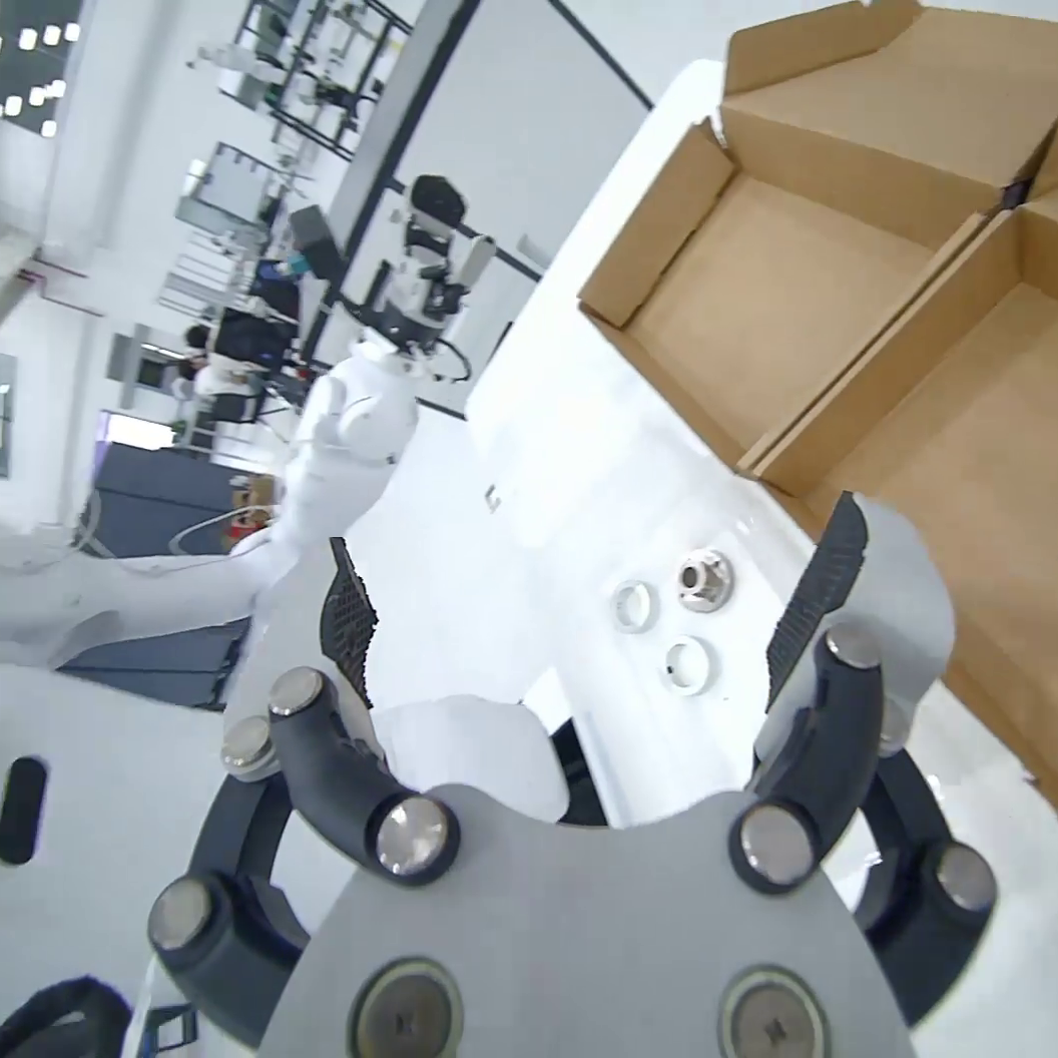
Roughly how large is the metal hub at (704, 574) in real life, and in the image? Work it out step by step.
Actual span ≈ 5.5 cm
Endpoints: (704, 549), (704, 613)
Span in pixels = 613 − 549 = 64 px
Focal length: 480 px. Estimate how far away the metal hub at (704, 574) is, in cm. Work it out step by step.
Distance from the camera = focal length × actual span ÷ span in pixels = 480 × 5.5 ÷ 64 = 41.2 cm
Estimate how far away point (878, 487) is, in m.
0.33
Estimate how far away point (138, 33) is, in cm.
351.9
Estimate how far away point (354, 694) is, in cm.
8.4
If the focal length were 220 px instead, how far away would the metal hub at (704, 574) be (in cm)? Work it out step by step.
Distance from the camera = focal length × actual span ÷ span in pixels = 220 × 5.5 ÷ 64 = 18.9 cm
